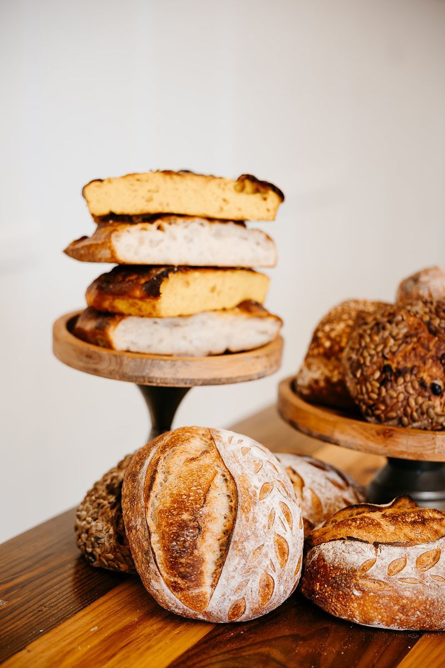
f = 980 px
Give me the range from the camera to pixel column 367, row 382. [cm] I'd estimate 120.1 centimeters.
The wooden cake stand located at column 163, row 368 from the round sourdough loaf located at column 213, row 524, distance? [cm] Around 21.3 centimeters, point to point.
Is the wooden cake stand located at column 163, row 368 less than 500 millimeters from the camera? No.
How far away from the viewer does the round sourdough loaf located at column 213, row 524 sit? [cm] It's 101.9 centimeters away.
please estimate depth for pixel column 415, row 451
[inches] I'd estimate 46.1 inches.
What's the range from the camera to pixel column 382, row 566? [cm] 103.4 centimeters.
